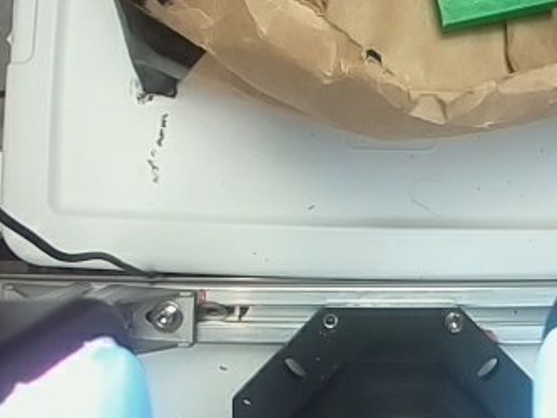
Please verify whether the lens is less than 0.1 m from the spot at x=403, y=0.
no
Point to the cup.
No cup in view, so I can't say.
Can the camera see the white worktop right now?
yes
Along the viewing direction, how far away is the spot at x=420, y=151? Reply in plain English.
Looking through the camera, the spot at x=420, y=151 is about 0.276 m away.
